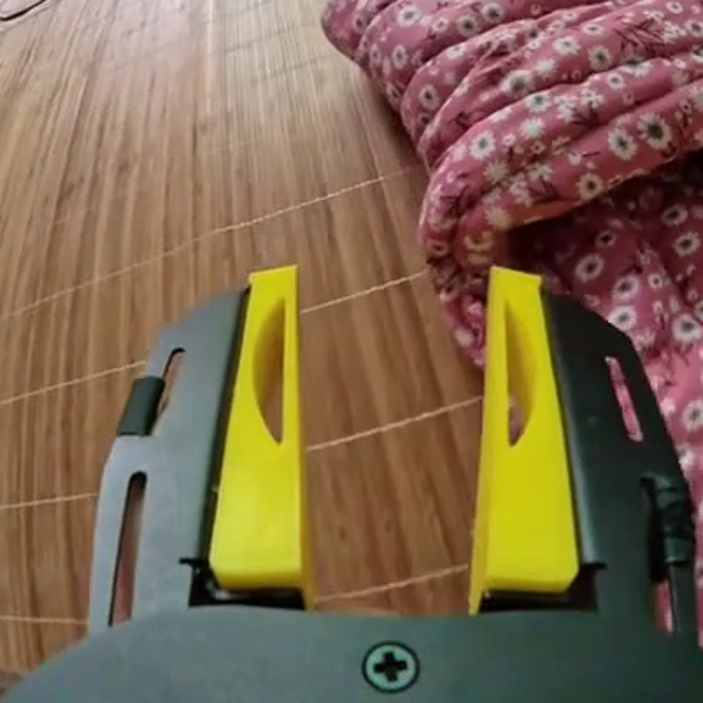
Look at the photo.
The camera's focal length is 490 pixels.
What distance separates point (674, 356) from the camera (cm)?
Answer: 18.3cm
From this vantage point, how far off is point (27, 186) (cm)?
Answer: 41.4cm
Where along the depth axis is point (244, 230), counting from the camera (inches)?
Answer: 12.5in
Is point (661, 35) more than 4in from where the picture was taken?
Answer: yes
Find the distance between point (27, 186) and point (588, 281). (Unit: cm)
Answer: 49.5cm
